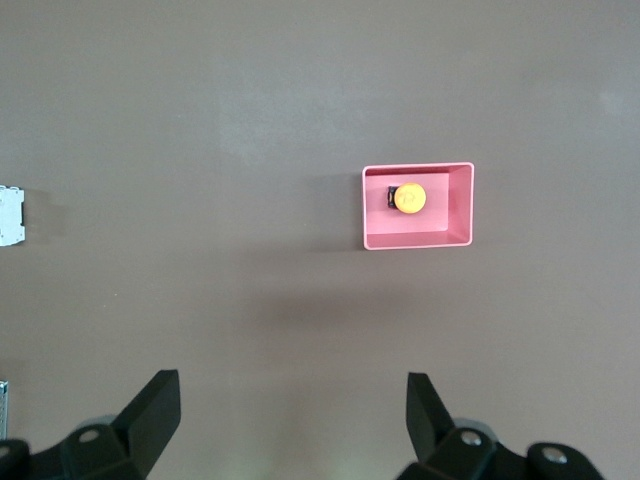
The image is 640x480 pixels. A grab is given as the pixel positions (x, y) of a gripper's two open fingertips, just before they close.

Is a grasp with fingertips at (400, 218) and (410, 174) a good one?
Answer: Yes

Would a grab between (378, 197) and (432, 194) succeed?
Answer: Yes

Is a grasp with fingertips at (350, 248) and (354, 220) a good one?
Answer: No

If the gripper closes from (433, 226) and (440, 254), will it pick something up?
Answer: Yes

